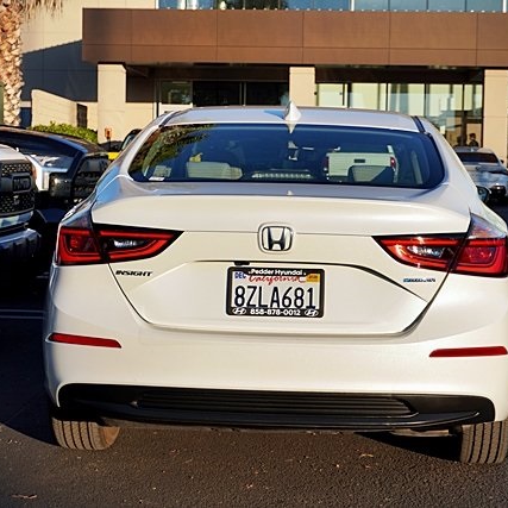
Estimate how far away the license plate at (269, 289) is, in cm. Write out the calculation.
Edge pixels: (226, 290), (324, 294)
True size ≈ 31.0 cm
Apparent size = sqrt((324 - 226)^2 + (294 - 290)^2) = 98 px
Focal length ≈ 1210 px
Distance = focal length * true size / apparent size = 1210 * 31.0 / 98 = 382.8 cm
